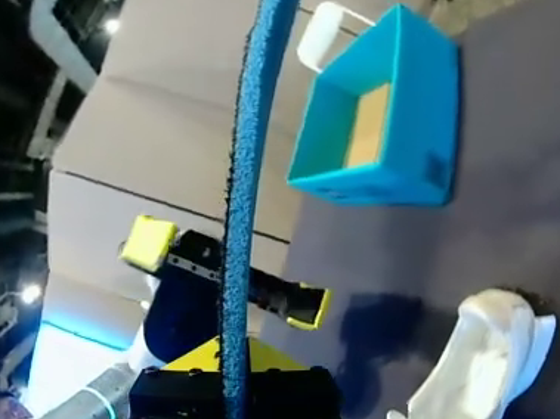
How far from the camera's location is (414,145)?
39.9 centimetres

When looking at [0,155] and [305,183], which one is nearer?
[305,183]

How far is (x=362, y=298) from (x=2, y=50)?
5.238 m

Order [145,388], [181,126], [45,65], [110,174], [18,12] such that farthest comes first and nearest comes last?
[45,65]
[18,12]
[181,126]
[110,174]
[145,388]

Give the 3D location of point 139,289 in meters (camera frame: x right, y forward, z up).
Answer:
(-0.899, 1.818, -0.521)

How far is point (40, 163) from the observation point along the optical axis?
471.2cm

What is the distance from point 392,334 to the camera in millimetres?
438

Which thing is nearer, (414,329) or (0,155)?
(414,329)

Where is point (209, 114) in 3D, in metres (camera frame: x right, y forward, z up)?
(-0.413, 1.773, 0.576)

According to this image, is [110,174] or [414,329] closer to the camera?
[414,329]

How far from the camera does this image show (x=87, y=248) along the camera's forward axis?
162.2cm

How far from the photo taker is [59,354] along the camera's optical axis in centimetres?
151.0

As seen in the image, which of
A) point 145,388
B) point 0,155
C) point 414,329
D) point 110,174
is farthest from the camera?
point 0,155

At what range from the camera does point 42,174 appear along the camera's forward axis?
4.819 metres

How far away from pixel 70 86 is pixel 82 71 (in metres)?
0.377

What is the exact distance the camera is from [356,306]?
1.819 feet

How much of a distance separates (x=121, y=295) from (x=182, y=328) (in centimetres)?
192.8

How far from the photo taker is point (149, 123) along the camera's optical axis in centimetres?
162.9

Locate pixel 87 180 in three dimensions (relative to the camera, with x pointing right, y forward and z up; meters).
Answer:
(-1.013, 1.427, 0.166)

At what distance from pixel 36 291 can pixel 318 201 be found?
7.174 m

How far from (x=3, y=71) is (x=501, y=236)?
5513mm

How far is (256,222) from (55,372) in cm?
170.4

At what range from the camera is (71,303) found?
1692 mm
